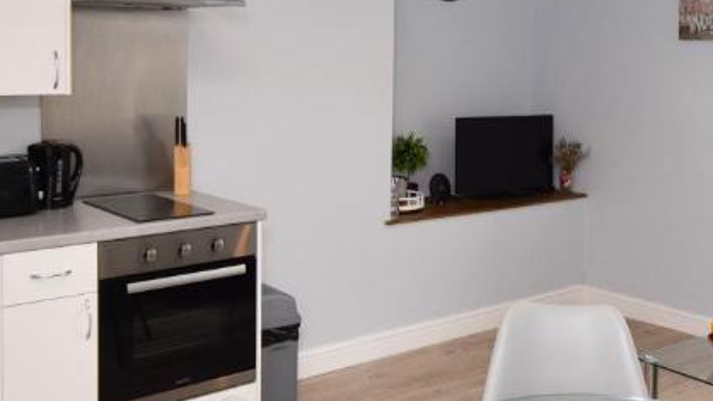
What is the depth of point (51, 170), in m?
3.377
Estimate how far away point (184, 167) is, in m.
3.773
